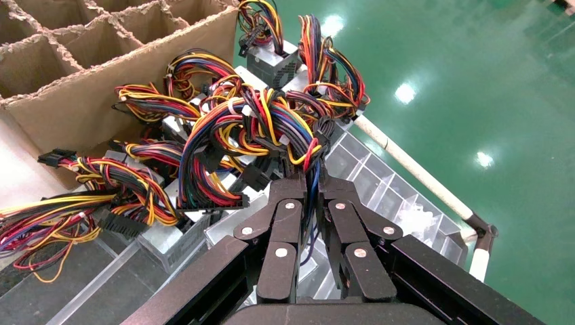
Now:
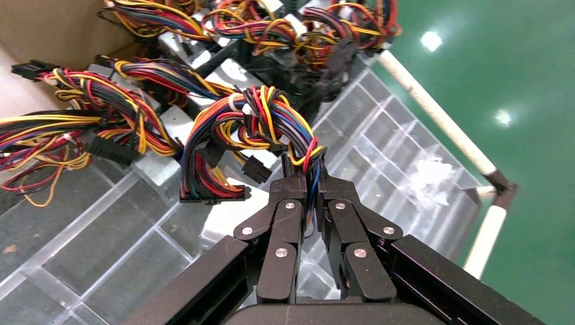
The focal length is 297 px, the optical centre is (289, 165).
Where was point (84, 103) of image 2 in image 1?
[98, 183]
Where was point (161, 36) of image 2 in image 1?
[164, 120]
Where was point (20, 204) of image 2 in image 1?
[22, 282]
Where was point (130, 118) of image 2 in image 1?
[141, 195]
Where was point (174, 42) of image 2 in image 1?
[175, 124]
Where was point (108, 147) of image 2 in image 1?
[120, 221]
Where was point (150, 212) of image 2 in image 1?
[150, 280]
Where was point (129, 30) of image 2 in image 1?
[137, 117]
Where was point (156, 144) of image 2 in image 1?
[161, 216]
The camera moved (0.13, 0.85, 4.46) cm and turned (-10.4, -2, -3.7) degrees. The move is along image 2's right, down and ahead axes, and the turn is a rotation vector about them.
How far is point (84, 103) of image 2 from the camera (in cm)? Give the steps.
Same point in image 1: (98, 183)
Lens distortion: small
Corrected for the turn = (98, 183) rotated by (10.4, 2, 3.7) degrees = (112, 117)
Shift in x = 112 − 84 = 28 px
Pixels from centre = 112 − 289 = -177 px
Depth = (focal length × move right − pixels from centre × move ahead) ÷ shift = (297 × 0.13 − (-177) × 4.46) ÷ 28 = (38.61 − (-789.42)) ÷ 28 = 828.03 ÷ 28 = 29.6 cm
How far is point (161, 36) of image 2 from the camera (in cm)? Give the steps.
Same point in image 1: (164, 120)
Lens distortion: small
Corrected for the turn = (164, 120) rotated by (10.4, 2, 3.7) degrees = (175, 56)
Shift in y = 56 − 36 = 20 px
Pixels from centre = 56 − 165 = -109 px
Depth = (focal length × move down − pixels from centre × move ahead) ÷ shift = (297 × 0.85 − (-109) × 4.46) ÷ 20 = (252.45 − (-486.14)) ÷ 20 = 738.59 ÷ 20 = 36.9 cm
